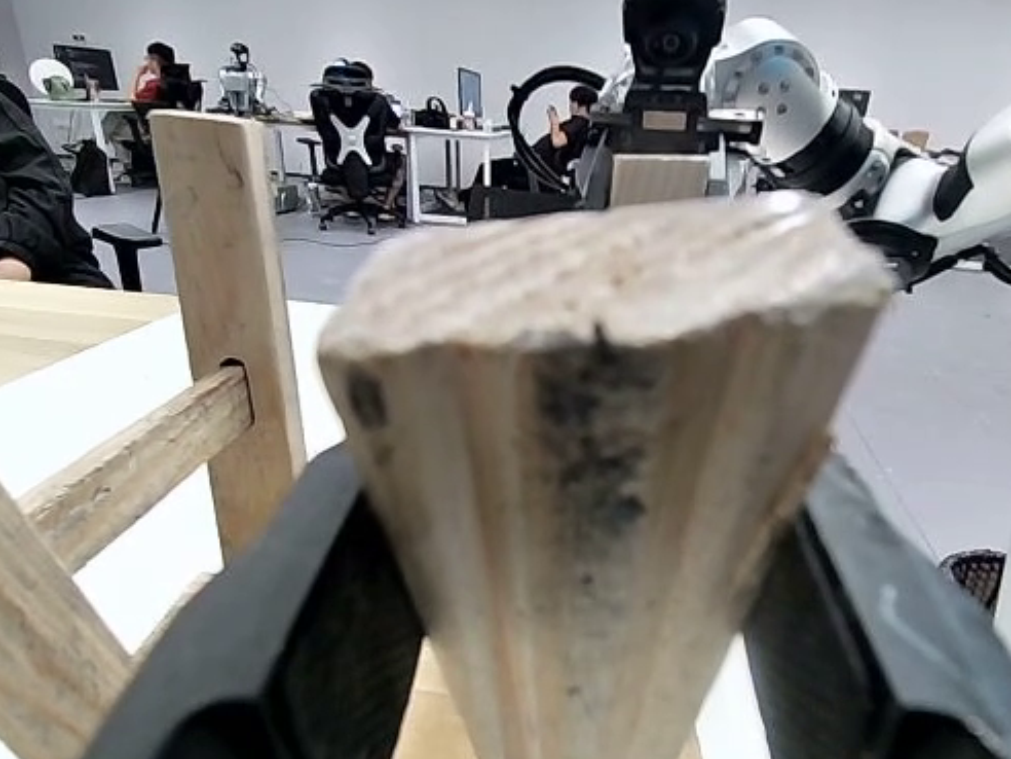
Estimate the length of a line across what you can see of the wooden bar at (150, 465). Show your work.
Actual size ≈ 2.0 cm
Opposite edges: (126, 431), (169, 491)
Size in the image = √((169 - 126)² + (491 - 431)²) = 74 px
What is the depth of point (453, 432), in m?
0.057
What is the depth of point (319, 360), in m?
0.057
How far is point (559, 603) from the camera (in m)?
0.067
